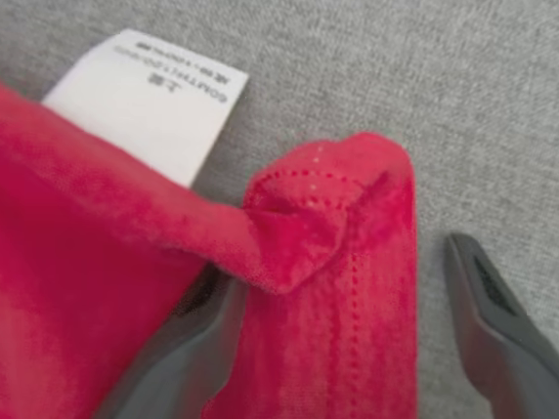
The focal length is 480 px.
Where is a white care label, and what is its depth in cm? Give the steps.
Position in the image: (171, 106)
Opposite edges: (80, 59), (219, 132)
Span in pixels = sqrt((219 - 80)^2 + (132 - 59)^2) = 157 px
True span ≈ 3.2 cm
Distance = focal length * true span / span in pixels = 480 * 3.2 / 157 = 9.8 cm
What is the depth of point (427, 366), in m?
0.095
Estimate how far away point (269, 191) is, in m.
0.095
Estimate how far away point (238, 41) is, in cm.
10.4
